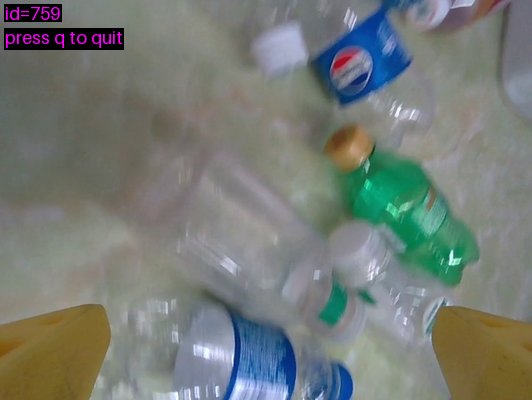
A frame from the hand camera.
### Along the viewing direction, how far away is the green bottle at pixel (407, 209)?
Somewhere near 22.2 cm.

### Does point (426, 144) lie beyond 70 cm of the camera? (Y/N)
N

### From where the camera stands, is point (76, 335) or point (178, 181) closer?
Point (76, 335) is nearer.

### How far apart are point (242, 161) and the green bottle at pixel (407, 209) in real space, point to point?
Somewhere around 11.7 cm.

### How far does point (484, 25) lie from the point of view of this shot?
About 39.5 cm from the camera.

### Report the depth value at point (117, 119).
Close to 17.6 cm.

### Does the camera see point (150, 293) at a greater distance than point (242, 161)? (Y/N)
N

